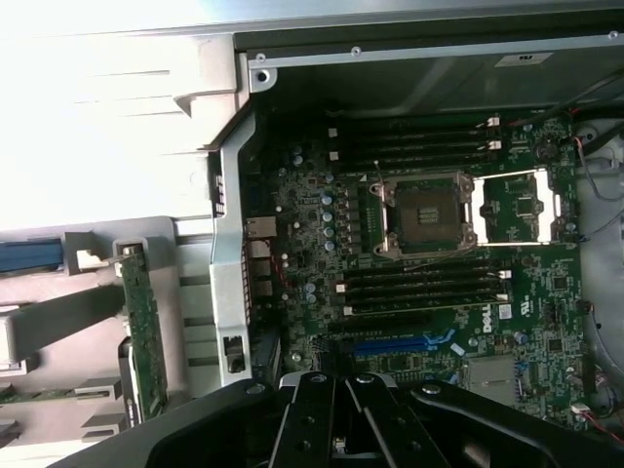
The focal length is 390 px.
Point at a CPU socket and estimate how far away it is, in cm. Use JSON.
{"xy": [425, 210], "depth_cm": 34.9}
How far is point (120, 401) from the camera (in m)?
0.363
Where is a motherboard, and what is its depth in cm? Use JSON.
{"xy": [412, 241], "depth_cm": 34.9}
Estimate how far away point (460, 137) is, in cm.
34.6
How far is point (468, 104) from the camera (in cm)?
33.2
